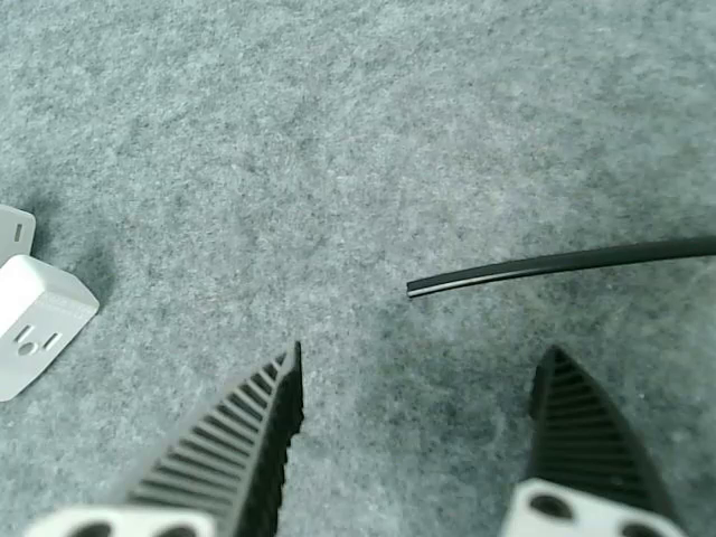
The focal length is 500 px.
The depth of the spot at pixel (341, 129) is 19 cm.
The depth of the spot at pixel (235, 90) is 21 cm.
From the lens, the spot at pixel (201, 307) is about 18 cm away.
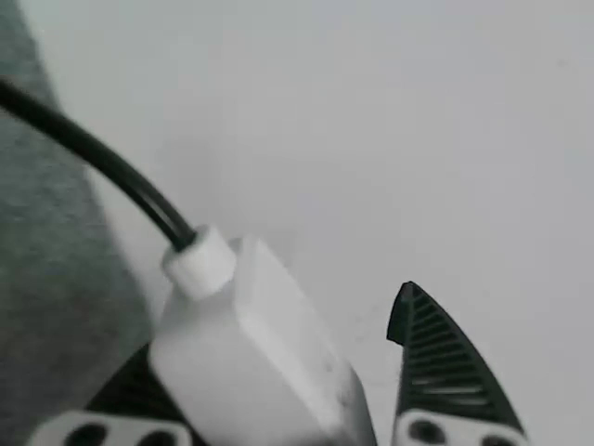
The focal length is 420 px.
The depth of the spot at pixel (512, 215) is 32 cm.
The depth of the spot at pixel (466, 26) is 30 cm.
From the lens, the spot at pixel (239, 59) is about 26 cm away.
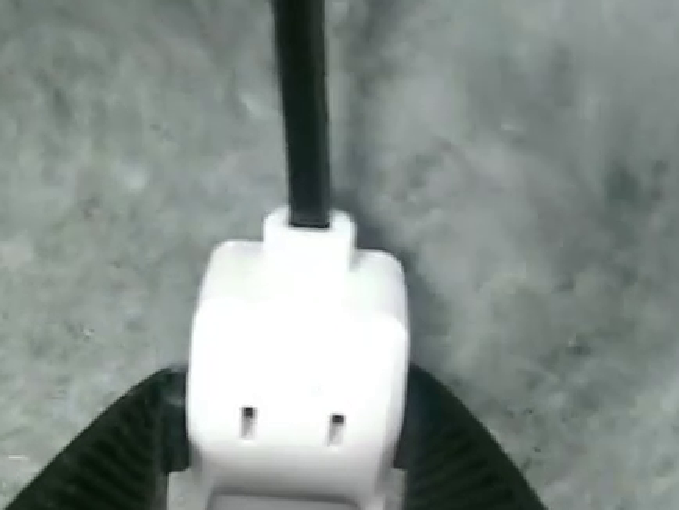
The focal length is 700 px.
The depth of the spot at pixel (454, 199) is 11 cm.
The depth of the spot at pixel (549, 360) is 12 cm.
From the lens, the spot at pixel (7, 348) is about 12 cm away.
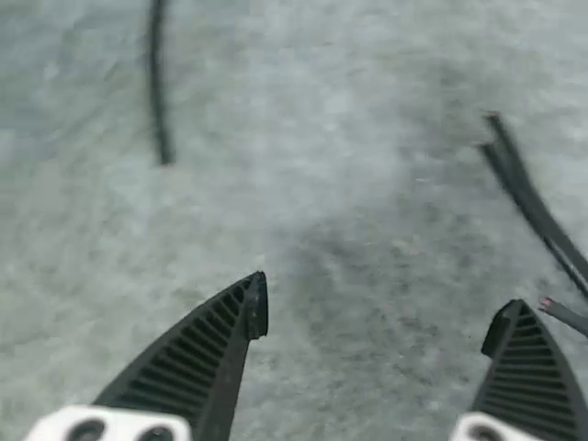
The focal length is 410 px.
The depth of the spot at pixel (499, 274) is 16 cm.
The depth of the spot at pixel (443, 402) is 15 cm.
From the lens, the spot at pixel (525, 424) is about 8 cm away.
